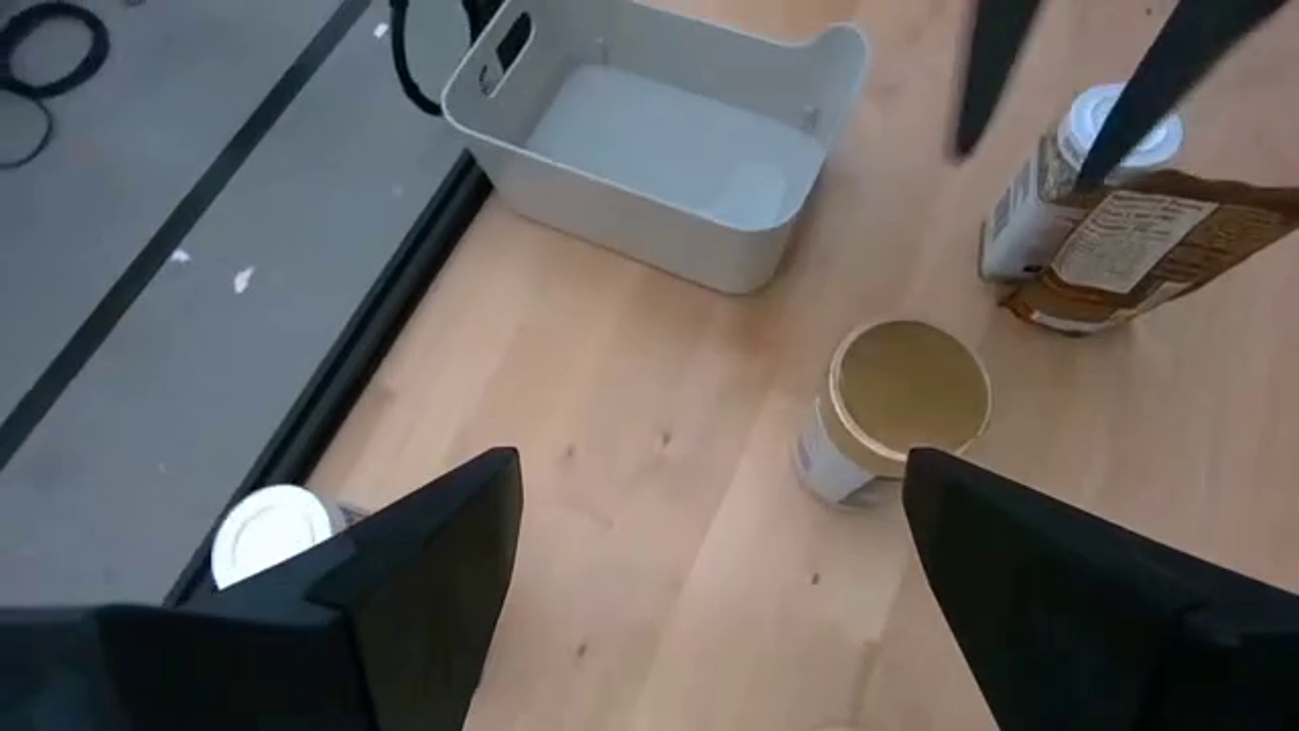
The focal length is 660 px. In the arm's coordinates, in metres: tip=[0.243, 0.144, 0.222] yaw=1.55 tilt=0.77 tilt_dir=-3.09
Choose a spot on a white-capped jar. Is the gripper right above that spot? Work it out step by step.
White-capped jar: pixel (1030, 222)
Going straight down, the gripper lands at: (708, 605)
Gap right in the picture ≈ 0.160 m
Gap up in the picture ≈ 0.168 m
Picture right, in the arm's axes = (cos(yaw), sin(yaw)) = (cos(1.55), sin(1.55)) = (0.021, 1.000)
Picture up, in the arm's axes = (-sin(yaw), cos(yaw)) = (-1.000, 0.021)
Move = gap right × picture right + gap up × picture up = 0.160 × (0.021, 1.000) + 0.168 × (-1.000, 0.021) = (-0.165, 0.164) m
Goal = tip + move = (0.243, 0.144) + (-0.165, 0.164) = (0.078, 0.308) m
Distance to move = √((-0.165)² + 0.164²) = 0.233 m
Lined up (within 0.02 m)? 0.233 ≥ 0.02, so no
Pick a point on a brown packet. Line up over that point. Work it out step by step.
Brown packet: pixel (1170, 226)
Going straight down, the gripper lands at: (708, 605)
Gap right in the picture ≈ 0.195 m
Gap up in the picture ≈ 0.139 m
Picture right, in the arm's axes = (cos(yaw), sin(yaw)) = (cos(1.55), sin(1.55)) = (0.021, 1.000)
Picture up, in the arm's axes = (-sin(yaw), cos(yaw)) = (-1.000, 0.021)
Move = gap right × picture right + gap up × picture up = 0.195 × (0.021, 1.000) + 0.139 × (-1.000, 0.021) = (-0.135, 0.198) m
Goal = tip + move = (0.243, 0.144) + (-0.135, 0.198) = (0.108, 0.342) m
Distance to move = √((-0.135)² + 0.198²) = 0.240 m
Already lined up (within 0.02 m)? 0.240 ≥ 0.02, so no
